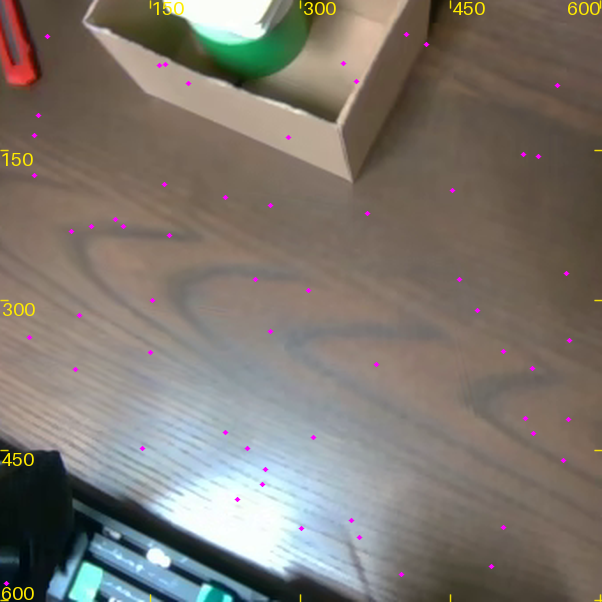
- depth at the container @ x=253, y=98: 35.3 cm
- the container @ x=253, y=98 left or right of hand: Left
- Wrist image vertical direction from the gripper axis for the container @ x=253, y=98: Up
